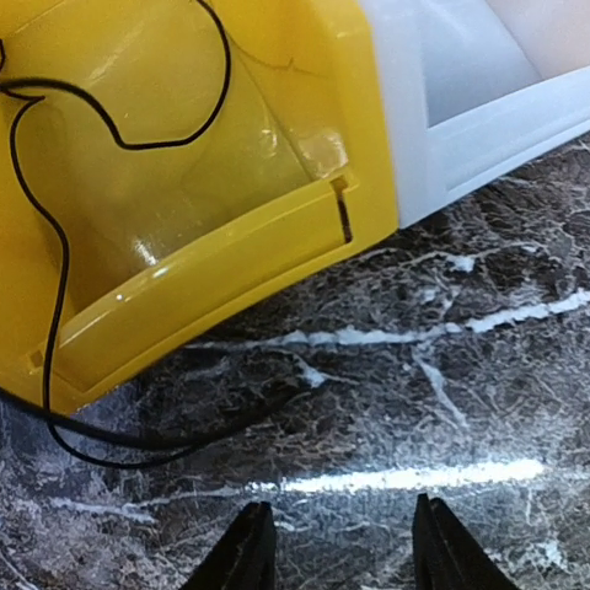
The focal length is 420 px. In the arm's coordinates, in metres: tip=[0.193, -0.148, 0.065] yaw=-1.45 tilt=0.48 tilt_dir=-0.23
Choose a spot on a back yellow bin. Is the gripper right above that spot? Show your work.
Back yellow bin: at (240, 189)
Where the gripper would land: (317, 449)
Gap right in the picture ≈ -0.026 m
Gap up in the picture ≈ 0.095 m
Picture right, in the arm's axes = (cos(yaw), sin(yaw)) = (cos(-1.45), sin(-1.45)) = (0.121, -0.993)
Picture up, in the arm's axes = (-sin(yaw), cos(yaw)) = (0.993, 0.121)
Move = gap right × picture right + gap up × picture up = -0.026 × (0.121, -0.993) + 0.095 × (0.993, 0.121) = (0.091, 0.037) m
Goal = tip + move = (0.193, -0.148) + (0.091, 0.037) = (0.284, -0.111) m
Length of the move = √(0.091² + 0.037²) = 0.098 m
Lined up (within 0.02 m)? 0.098 ≥ 0.02, so no
